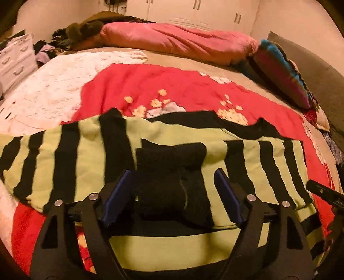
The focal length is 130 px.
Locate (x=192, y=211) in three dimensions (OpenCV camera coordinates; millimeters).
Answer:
(22, 79, 125)

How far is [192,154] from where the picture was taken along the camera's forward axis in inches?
6.26

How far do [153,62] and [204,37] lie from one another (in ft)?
1.206

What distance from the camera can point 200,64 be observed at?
1.786 ft

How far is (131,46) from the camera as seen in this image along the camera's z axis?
57.9 cm

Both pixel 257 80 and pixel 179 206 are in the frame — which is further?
pixel 257 80

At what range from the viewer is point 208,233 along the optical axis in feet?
0.390

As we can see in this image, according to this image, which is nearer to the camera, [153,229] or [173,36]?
[153,229]

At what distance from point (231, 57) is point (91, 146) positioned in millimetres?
752

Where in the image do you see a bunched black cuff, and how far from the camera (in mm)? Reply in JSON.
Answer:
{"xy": [172, 172], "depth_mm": 137}

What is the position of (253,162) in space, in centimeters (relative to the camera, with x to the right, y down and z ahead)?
(14.1, 4.3, 19.6)

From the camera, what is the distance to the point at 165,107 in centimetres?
25.4

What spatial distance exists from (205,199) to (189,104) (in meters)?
0.196

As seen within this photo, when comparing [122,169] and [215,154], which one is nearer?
[122,169]

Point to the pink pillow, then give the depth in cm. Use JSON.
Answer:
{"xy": [183, 41], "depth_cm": 53.1}

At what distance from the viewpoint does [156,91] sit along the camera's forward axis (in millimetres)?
282

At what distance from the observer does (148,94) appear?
0.271 m

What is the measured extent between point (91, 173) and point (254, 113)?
390mm

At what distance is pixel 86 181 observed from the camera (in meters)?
0.130
